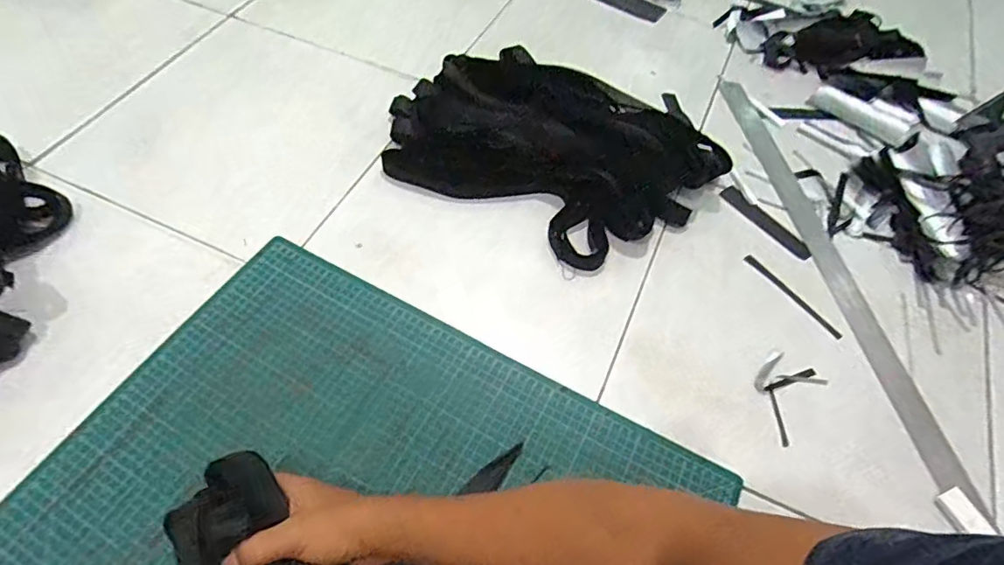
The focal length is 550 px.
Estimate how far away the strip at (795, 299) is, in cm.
67.4
